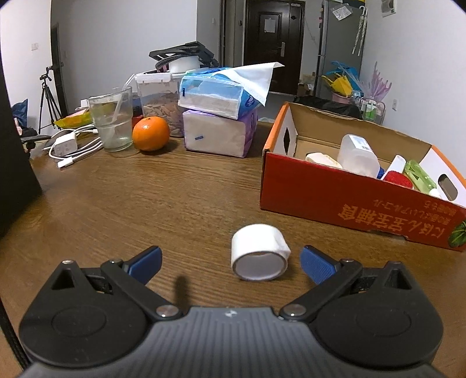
the white tape roll near (261, 251) real width: 4 cm.
depth order the white tape roll near (261, 251) vs the red cardboard box near (300, 188) - farther: The red cardboard box.
est. distance the red cardboard box near (300, 188) to the white tape roll near (261, 251): 9 cm.
